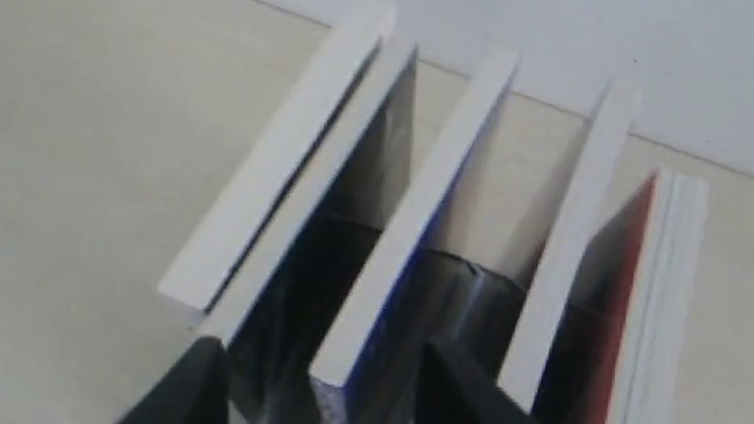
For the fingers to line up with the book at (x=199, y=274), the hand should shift 3.8 centimetres left.
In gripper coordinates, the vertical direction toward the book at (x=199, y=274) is down.
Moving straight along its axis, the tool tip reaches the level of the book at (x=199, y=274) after 8.6 centimetres.
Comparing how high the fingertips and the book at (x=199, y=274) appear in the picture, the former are lower.
